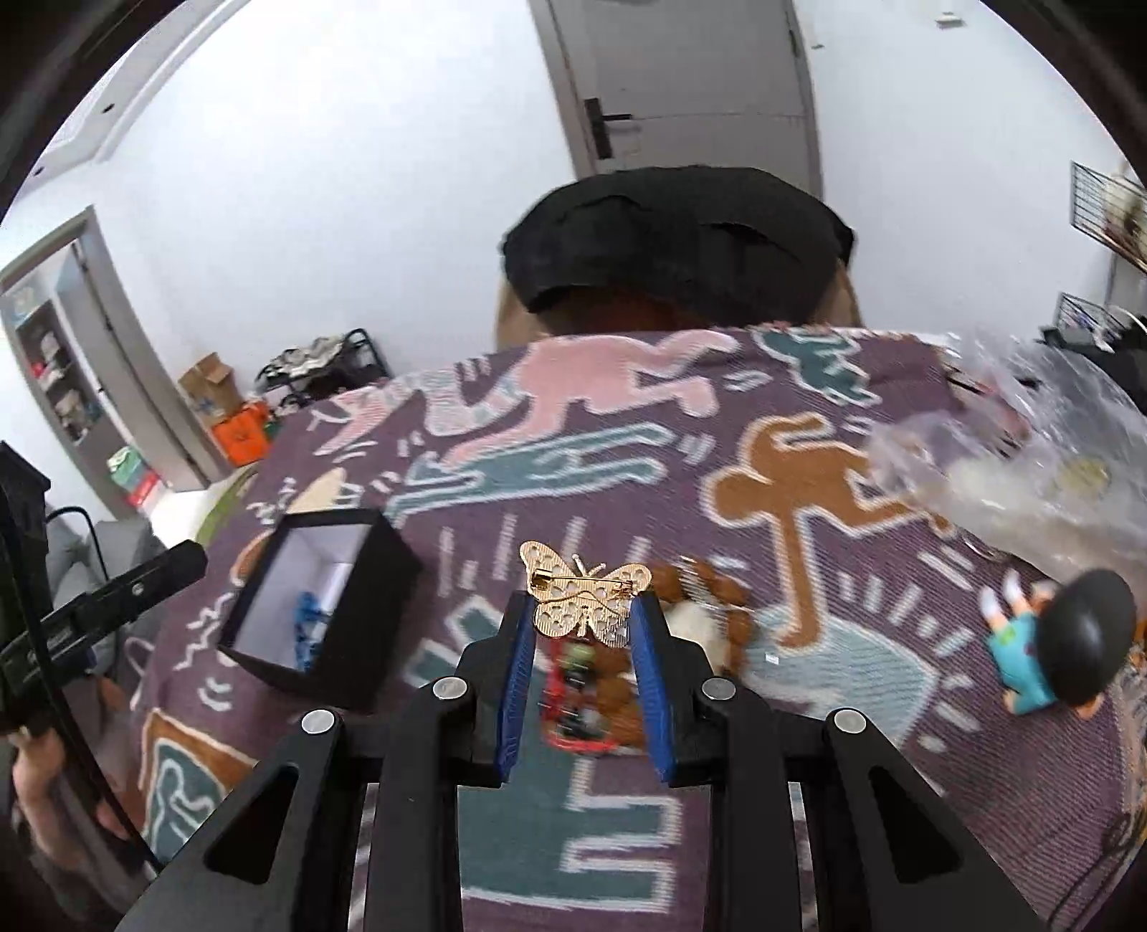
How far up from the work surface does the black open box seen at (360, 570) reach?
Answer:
59 mm
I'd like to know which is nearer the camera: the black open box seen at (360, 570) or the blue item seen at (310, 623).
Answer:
the black open box
